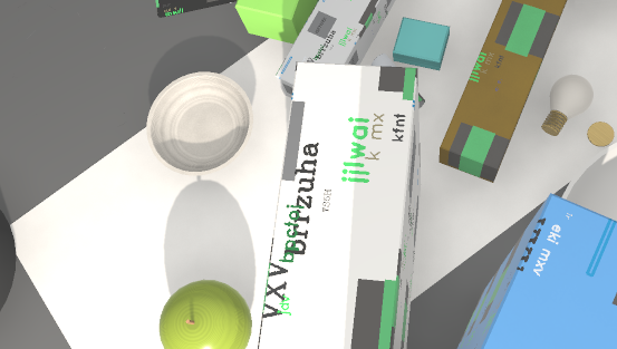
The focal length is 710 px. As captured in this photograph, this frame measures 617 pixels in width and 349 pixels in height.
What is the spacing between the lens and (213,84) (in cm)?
56.6

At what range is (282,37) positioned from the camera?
1.875 feet

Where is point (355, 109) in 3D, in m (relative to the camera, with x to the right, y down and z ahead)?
(0.022, -0.030, 0.329)

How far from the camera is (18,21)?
62.7 cm

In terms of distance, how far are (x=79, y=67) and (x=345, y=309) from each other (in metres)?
0.393

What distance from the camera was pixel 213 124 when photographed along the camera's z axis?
56.6cm

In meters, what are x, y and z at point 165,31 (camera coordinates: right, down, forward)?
(-0.119, -0.119, 0.601)

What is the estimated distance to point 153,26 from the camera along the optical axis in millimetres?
604

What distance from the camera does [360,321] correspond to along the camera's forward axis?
30.2cm

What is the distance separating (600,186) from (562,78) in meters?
0.084

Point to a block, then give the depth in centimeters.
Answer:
(421, 44), 54.2 centimeters

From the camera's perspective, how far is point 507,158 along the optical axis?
525mm

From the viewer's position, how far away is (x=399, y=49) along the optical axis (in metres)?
0.543

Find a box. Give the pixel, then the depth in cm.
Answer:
[508, 65], 50.5 cm
